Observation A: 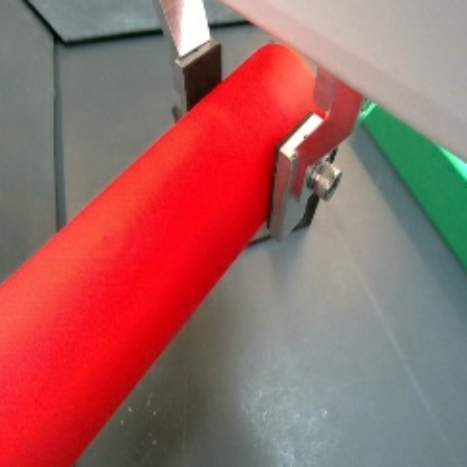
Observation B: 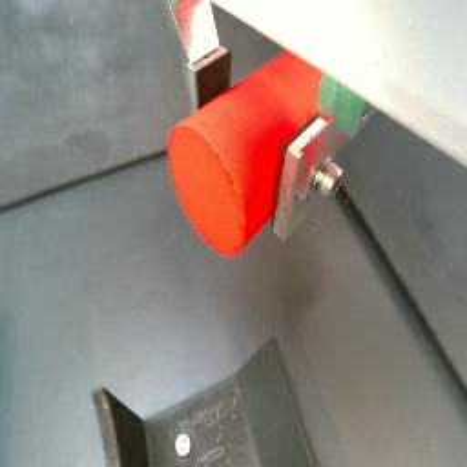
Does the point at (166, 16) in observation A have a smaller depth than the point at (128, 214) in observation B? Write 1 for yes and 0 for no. 1
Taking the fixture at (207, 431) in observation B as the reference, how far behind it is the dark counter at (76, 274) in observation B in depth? 7.2 cm
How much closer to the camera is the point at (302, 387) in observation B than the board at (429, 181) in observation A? 9.1 cm
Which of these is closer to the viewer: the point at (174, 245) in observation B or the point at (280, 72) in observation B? the point at (280, 72) in observation B
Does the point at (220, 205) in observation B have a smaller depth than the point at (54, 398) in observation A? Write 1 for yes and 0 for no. 0
